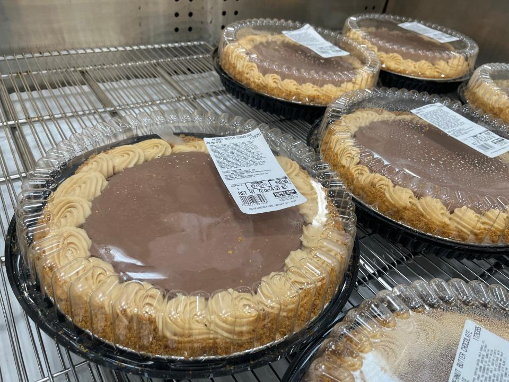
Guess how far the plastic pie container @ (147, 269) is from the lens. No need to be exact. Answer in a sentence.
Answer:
It's roughly 58 cm from the lens.
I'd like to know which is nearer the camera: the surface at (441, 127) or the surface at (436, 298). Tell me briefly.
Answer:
The surface at (436, 298), I think.
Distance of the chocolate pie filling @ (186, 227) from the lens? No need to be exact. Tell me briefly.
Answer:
Looks like 62 cm.
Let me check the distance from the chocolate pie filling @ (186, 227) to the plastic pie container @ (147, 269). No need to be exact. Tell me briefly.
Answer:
~7 cm
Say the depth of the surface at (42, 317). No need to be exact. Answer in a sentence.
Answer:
It's about 56 cm away.
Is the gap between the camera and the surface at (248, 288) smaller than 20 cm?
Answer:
No.
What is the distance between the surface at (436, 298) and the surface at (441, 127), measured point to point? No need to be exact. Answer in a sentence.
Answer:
It comes to 28 cm.
